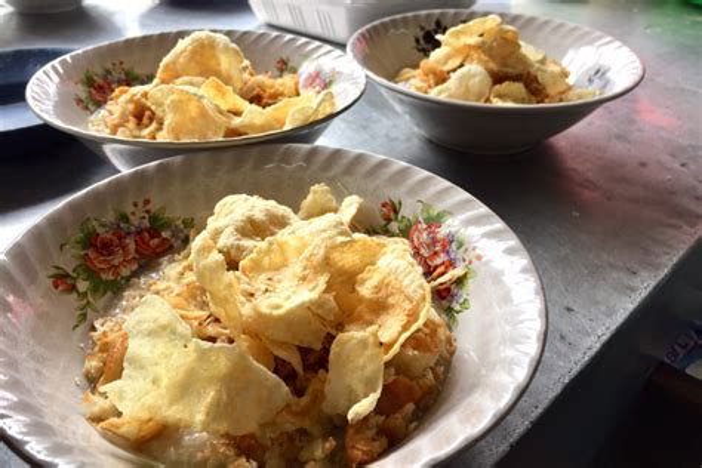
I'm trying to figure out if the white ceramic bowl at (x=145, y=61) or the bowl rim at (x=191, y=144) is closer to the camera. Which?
bowl rim
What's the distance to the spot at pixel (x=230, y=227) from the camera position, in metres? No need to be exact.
0.43
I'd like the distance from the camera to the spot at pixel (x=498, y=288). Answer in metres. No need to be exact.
0.42
